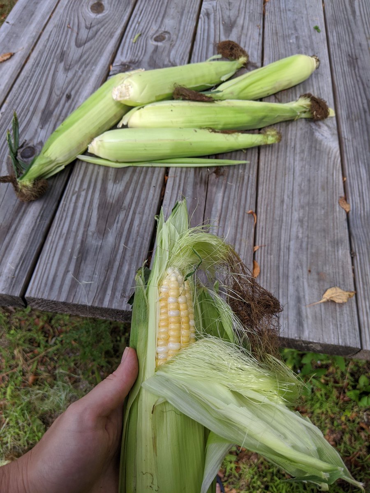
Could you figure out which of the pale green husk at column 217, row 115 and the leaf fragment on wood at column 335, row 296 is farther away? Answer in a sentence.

That would be the pale green husk.

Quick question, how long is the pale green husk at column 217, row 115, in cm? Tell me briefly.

Probably 25 cm.

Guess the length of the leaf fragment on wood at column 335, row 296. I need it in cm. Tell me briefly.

Estimated 5 cm.

